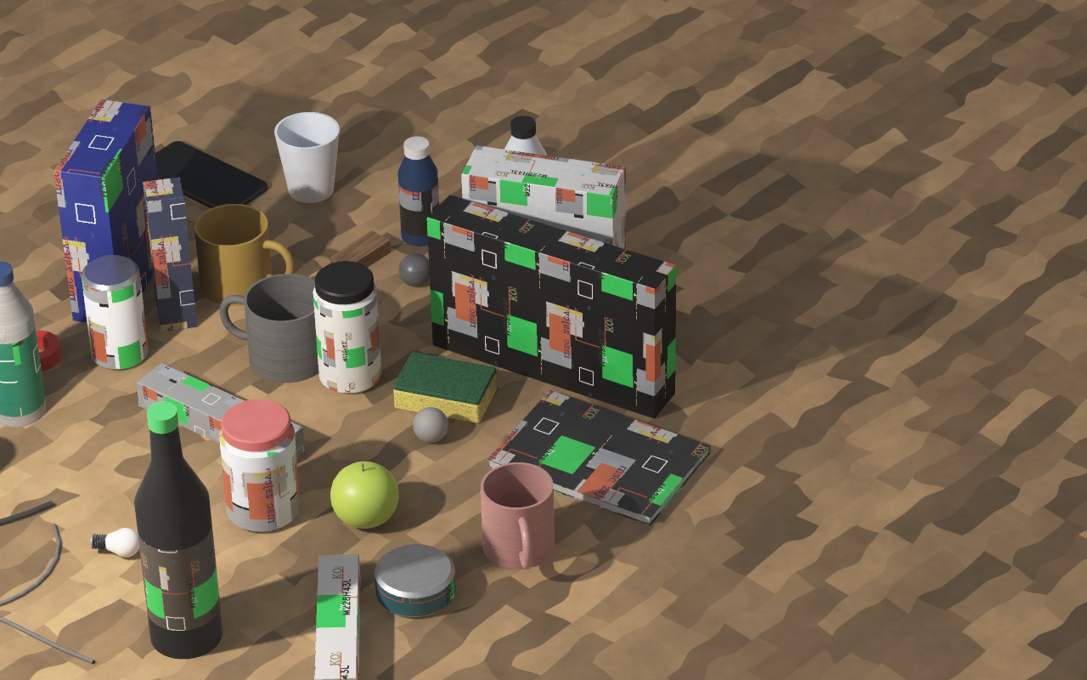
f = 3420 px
(1) Is it the sponge near (445, 387) or the spot at (329, 69) that's farther from the camera?
Solution: spot at (329, 69)
(2) Compute the depth of the bulb near (117, 542) in camera coordinates. In feet, please. Leave out the unit.
Solution: 12.0
(3) Give the depth of the block near (364, 250) relative to the camera. In feet, please. Leave out the unit.
Solution: 13.4
(4) how far apart the sponge near (445, 387) and the block near (364, 250)
In feet, please. Leave out the unit.
Solution: 1.0
